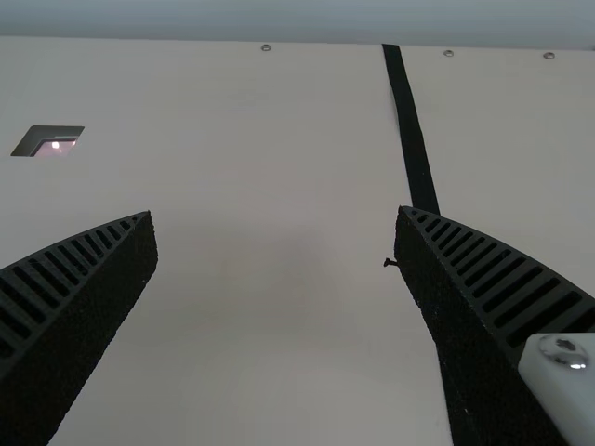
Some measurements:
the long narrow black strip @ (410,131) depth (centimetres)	40
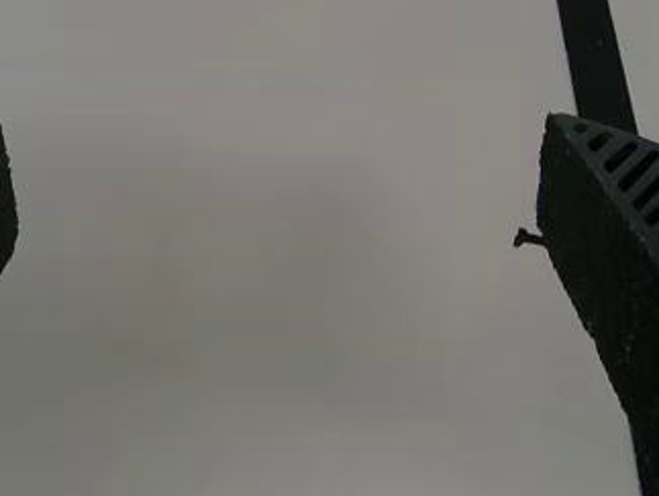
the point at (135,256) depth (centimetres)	30
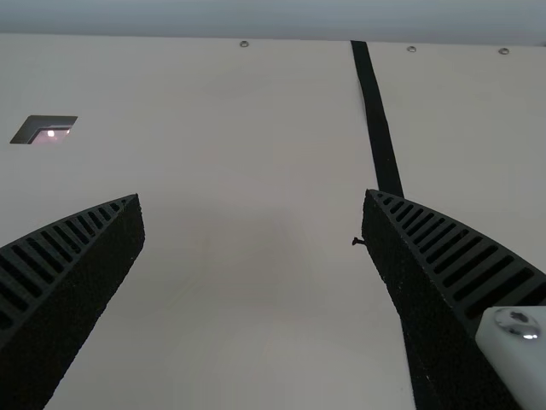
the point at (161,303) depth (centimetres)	27
